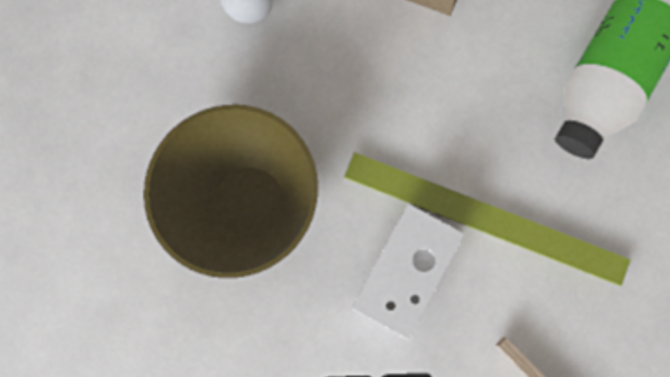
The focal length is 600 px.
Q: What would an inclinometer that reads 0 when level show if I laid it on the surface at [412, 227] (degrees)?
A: Approximately 0 deg
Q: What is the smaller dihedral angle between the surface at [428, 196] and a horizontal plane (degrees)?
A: Approximately 1 deg
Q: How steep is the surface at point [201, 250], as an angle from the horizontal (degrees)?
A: Approximately 63 deg
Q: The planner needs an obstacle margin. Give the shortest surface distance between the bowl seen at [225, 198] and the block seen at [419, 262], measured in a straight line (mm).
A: Approximately 52 mm
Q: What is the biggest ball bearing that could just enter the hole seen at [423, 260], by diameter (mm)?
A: Approximately 16 mm
